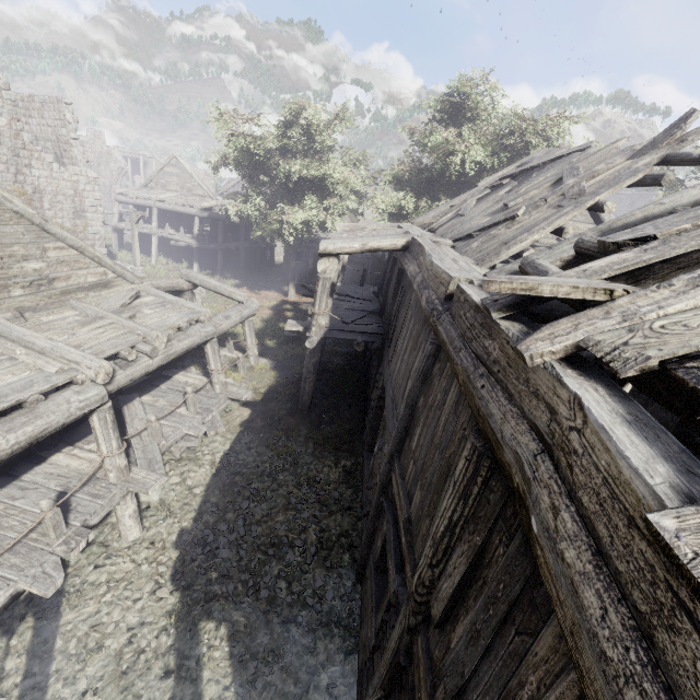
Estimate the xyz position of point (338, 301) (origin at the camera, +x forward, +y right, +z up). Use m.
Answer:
(13.46, -0.44, 1.87)

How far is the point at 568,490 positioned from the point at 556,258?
11.8 feet

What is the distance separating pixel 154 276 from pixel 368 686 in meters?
28.1

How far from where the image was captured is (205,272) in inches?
1145

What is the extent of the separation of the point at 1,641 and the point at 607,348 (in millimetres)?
10257

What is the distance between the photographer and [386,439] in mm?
7113

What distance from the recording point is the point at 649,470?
1.48 m

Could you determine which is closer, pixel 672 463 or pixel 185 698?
pixel 672 463

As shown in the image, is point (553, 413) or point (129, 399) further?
point (129, 399)

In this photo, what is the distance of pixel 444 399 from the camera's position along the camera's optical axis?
4145 mm

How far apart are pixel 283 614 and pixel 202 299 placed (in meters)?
18.8

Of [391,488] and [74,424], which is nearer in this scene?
[391,488]

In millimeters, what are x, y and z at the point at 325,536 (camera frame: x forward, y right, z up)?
(8516, -599, -4537)

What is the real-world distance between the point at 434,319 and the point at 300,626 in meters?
6.55

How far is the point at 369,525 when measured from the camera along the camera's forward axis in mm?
6500

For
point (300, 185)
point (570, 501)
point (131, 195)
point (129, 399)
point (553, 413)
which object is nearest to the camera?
point (570, 501)

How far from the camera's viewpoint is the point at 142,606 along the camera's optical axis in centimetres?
692

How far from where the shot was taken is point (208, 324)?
10414 millimetres

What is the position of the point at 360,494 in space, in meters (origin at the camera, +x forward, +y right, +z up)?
(9.71, 0.29, -4.02)

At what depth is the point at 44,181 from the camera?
63.4 ft

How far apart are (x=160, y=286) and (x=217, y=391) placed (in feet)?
12.7

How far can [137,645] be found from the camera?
251 inches

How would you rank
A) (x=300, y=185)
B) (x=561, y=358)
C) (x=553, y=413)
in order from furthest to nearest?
(x=300, y=185)
(x=561, y=358)
(x=553, y=413)
